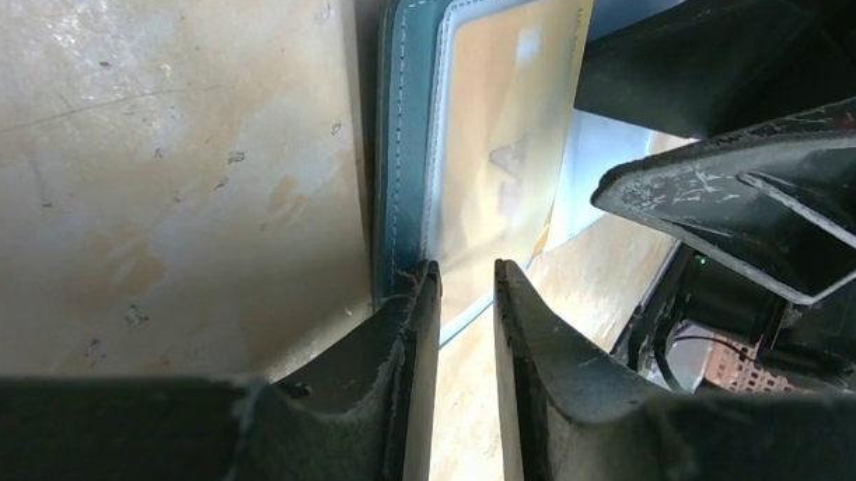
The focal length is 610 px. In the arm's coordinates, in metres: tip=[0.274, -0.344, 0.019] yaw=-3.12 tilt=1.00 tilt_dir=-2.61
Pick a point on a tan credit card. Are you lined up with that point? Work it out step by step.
Tan credit card: pixel (517, 48)
Going straight down, the gripper lands at: (443, 265)
Error right in the image ≈ 0.017 m
Error up in the image ≈ 0.053 m
Image right, in the arm's axes = (cos(yaw), sin(yaw)) = (cos(-3.12), sin(-3.12)) = (-1.000, -0.022)
Image up, in the arm's axes = (-sin(yaw), cos(yaw)) = (0.022, -1.000)
Move = error right * image right + error up * image up = 0.017 * (-1.000, -0.022) + 0.053 * (0.022, -1.000) = (-0.016, -0.053) m
New position = tip + move = (0.274, -0.344) + (-0.016, -0.053) = (0.258, -0.397) m
Distance to move = sqrt((-0.016)^2 + (-0.053)^2) = 0.055 m
Lined up (within 0.02 m)? 0.055 >= 0.02, so no
